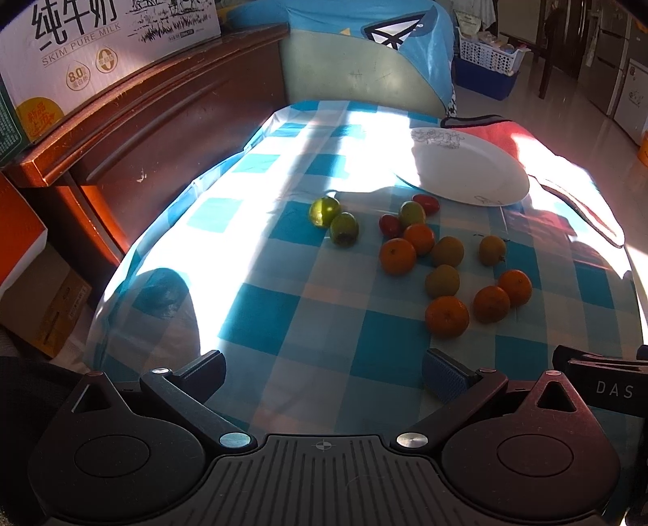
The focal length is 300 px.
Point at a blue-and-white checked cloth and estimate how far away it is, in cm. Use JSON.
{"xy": [322, 340], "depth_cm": 23.3}
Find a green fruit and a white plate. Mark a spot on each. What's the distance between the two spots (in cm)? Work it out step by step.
Green fruit: at (325, 208), depth: about 28.7 cm
White plate: at (453, 165), depth: about 36.5 cm
Gap in the image plane: about 19.5 cm
Depth gap = 36.5 - 28.7 = 7.8 cm
Distance = sqrt(gap in the image plane^2 + depth gap^2) = sqrt(19.5^2 + 7.8^2) = 21.0 cm
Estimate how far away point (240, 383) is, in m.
0.215
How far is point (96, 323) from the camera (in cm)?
24.8
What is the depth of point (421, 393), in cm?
20.2
